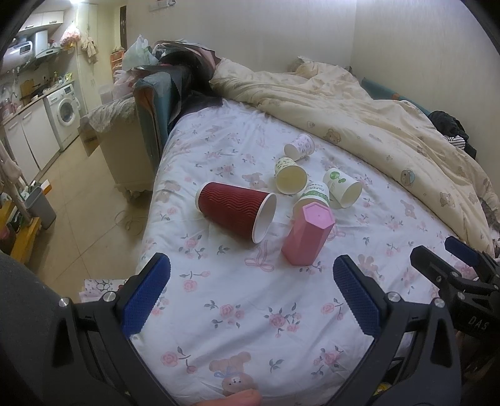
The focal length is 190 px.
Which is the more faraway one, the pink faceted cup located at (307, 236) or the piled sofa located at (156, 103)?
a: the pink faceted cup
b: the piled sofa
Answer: b: the piled sofa
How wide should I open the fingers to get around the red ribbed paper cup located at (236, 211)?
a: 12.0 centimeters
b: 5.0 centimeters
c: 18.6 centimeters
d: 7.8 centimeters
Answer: d: 7.8 centimeters
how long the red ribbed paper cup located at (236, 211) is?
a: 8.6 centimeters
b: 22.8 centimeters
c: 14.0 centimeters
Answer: c: 14.0 centimeters
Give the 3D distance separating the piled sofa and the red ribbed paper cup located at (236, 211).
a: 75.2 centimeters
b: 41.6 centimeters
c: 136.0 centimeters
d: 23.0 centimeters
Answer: b: 41.6 centimeters
